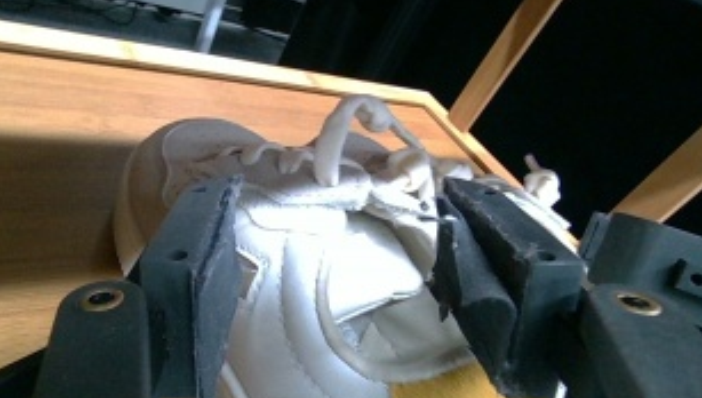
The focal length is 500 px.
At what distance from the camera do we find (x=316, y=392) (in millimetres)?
112

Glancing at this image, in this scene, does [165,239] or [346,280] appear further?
[346,280]

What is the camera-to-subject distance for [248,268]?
97 millimetres

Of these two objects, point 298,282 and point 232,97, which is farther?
point 232,97

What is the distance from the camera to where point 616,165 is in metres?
1.101

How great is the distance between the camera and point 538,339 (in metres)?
0.079

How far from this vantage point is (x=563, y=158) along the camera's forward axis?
1.173 metres

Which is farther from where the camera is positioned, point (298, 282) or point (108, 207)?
point (108, 207)

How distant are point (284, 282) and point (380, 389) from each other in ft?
0.116

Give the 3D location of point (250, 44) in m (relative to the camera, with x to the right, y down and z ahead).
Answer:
(-0.484, -0.739, 2.327)

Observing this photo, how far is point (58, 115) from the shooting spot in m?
0.197

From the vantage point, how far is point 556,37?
117.4 centimetres

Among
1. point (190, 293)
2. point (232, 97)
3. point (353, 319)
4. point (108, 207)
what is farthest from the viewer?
point (232, 97)

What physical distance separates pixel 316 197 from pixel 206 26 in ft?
6.101

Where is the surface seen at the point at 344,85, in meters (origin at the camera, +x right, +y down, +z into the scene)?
(-0.006, -0.080, 0.354)

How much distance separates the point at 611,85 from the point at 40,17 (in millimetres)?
1863

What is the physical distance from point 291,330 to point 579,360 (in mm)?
53

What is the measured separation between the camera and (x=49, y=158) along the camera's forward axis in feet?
0.582

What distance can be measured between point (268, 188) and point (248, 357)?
0.039m

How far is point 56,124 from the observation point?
19.2cm

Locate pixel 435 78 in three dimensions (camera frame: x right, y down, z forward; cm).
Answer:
(24.3, -35.2, 148.4)

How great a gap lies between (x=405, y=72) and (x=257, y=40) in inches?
44.32

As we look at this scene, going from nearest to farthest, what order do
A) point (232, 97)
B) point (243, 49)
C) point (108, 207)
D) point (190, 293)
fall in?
point (190, 293)
point (108, 207)
point (232, 97)
point (243, 49)
